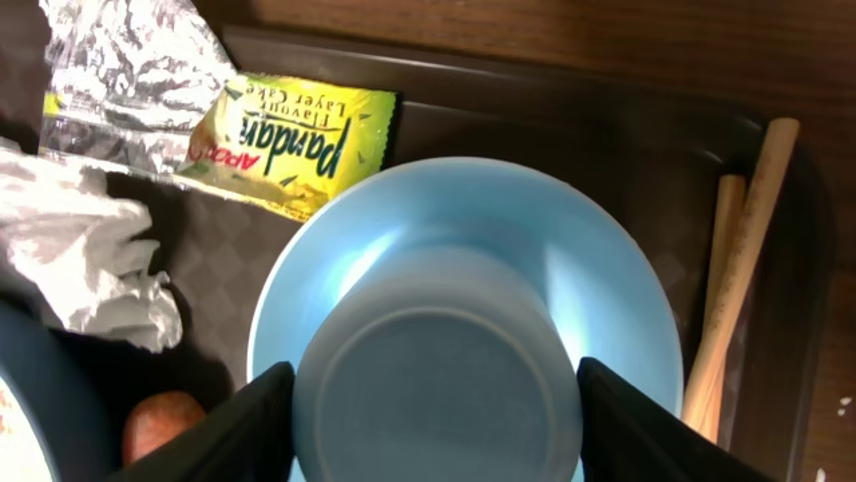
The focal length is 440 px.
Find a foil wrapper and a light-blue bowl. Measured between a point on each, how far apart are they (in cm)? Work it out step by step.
Foil wrapper: at (135, 55), depth ~ 15.2 cm
Light-blue bowl: at (506, 209), depth ~ 12.3 cm
Gap across the image ~ 13.7 cm
Depth gap = 15.2 - 12.3 = 2.9 cm
Total distance = sqrt(gap across the image**2 + depth gap**2) = sqrt(13.7**2 + 2.9**2) = 14.0 cm
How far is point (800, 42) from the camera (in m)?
0.163
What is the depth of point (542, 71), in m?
0.163
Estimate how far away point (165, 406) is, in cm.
15.3
